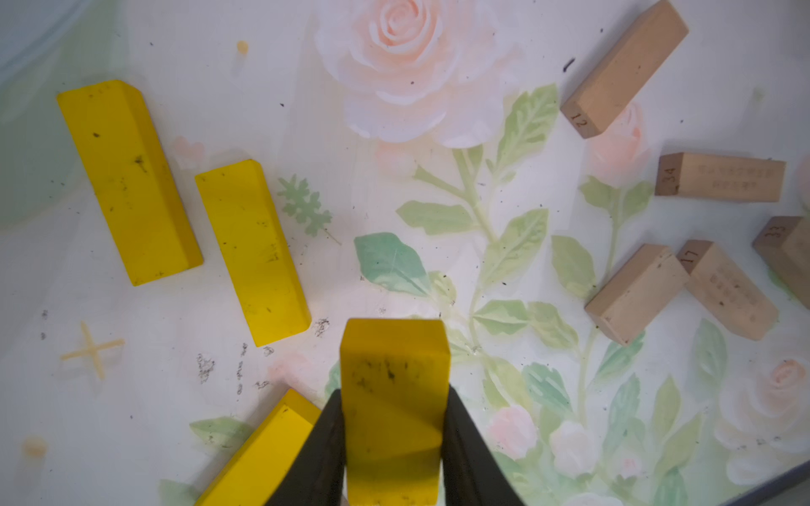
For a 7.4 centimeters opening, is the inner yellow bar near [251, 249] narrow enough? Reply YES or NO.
YES
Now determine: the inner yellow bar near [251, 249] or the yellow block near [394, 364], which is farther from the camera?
inner yellow bar
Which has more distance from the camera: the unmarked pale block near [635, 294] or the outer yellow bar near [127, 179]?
unmarked pale block
